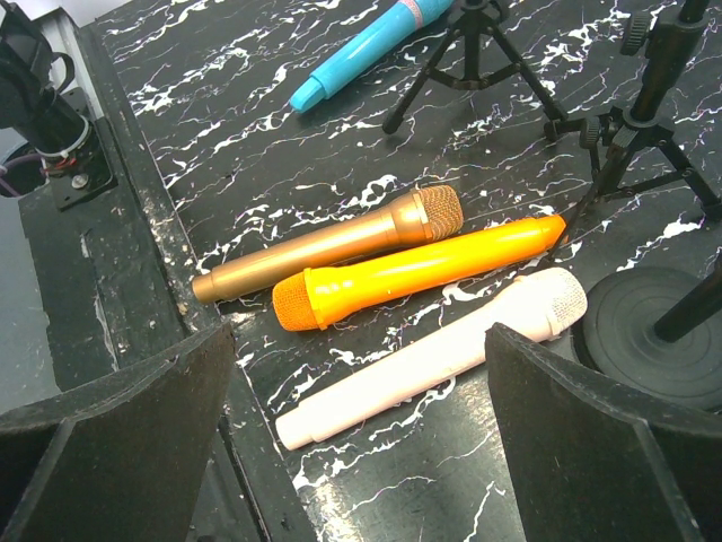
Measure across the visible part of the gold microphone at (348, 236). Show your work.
Real size ~ 23.1 cm
Opposite edges: (193, 281), (460, 205)
Apparent size = sqrt((460 - 193)**2 + (281 - 205)**2) = 278 px
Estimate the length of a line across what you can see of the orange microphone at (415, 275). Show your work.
Real size ~ 22.0 cm
Opposite edges: (274, 308), (552, 244)
Apparent size = sqrt((552 - 274)**2 + (308 - 244)**2) = 285 px
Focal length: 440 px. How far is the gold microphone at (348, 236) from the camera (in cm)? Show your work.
Distance from the camera = focal length * real size / apparent size = 440 * 23.1 / 278 = 36.6 cm
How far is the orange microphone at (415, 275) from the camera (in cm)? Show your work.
Distance from the camera = focal length * real size / apparent size = 440 * 22.0 / 285 = 34.0 cm
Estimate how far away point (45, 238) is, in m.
0.469
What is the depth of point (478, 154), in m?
0.417
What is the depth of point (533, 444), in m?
0.106
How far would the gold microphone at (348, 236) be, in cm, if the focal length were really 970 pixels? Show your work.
Distance from the camera = focal length * real size / apparent size = 970 * 23.1 / 278 = 80.6 cm
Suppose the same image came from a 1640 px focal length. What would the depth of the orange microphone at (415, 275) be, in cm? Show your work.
Distance from the camera = focal length * real size / apparent size = 1640 * 22.0 / 285 = 126.6 cm
